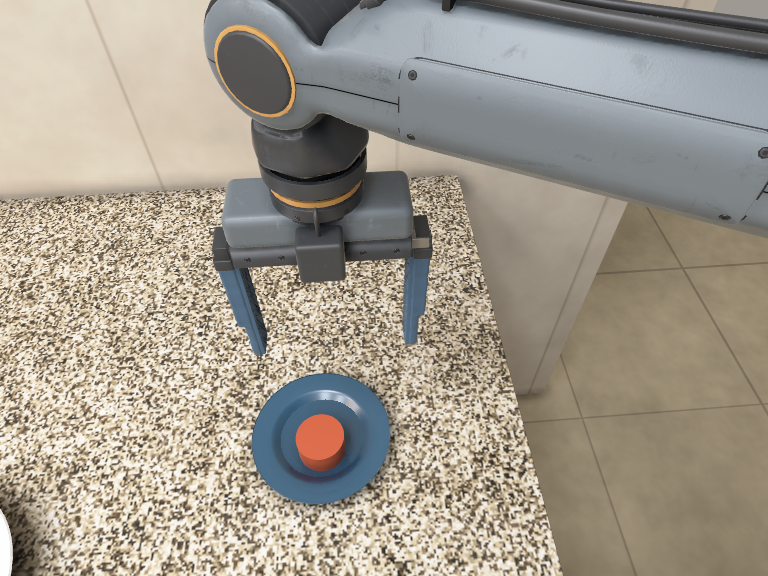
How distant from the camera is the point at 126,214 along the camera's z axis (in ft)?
3.271

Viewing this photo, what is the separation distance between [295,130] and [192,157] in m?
0.770

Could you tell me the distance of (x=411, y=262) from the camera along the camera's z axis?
0.418 meters

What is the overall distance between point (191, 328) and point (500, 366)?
0.470 m

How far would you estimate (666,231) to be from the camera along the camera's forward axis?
2284 mm

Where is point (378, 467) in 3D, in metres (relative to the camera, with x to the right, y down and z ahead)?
(-0.007, 0.224, 0.674)

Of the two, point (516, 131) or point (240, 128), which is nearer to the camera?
point (516, 131)

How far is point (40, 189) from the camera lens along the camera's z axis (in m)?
1.015

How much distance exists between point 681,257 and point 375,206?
2.190 metres

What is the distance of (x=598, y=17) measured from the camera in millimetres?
205

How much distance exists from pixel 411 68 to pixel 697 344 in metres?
2.033

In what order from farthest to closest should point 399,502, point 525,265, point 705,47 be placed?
point 525,265
point 399,502
point 705,47

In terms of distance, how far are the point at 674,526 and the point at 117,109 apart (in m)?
1.710

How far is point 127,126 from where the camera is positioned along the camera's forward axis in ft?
3.050

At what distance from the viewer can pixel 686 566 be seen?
1458mm

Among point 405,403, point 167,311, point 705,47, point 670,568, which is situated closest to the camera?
point 705,47

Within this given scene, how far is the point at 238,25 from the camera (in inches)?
9.86

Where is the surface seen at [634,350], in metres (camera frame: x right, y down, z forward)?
(0.881, 0.220, 1.902)

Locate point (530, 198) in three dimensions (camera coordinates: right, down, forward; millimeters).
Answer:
(306, -187, 1130)

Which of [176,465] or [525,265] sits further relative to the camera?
[525,265]

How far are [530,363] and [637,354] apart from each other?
506 mm

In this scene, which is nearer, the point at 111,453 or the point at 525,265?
the point at 111,453

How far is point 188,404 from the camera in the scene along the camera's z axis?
74.7cm
